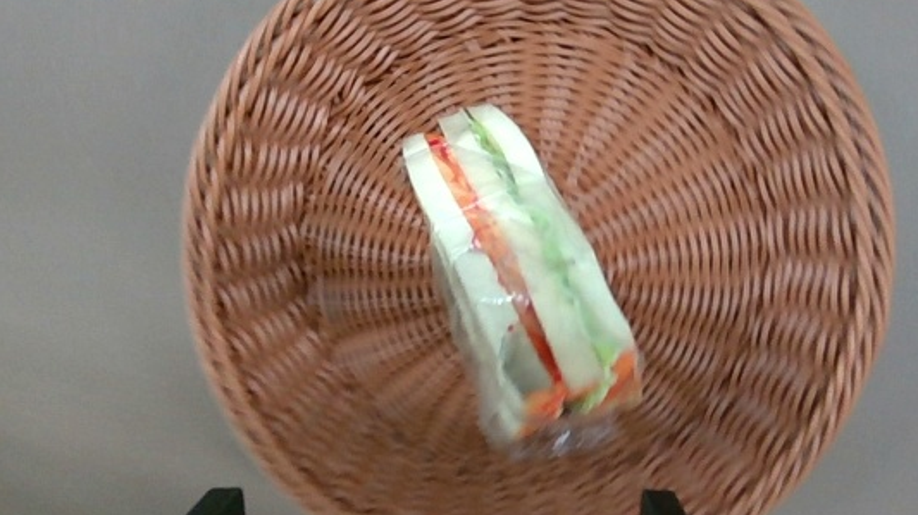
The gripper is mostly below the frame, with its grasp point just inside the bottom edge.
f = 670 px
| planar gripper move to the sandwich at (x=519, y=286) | 0.020 metres to the right, then 0.042 metres up. |
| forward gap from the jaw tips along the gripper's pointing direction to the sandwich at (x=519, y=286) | 0.067 metres. |
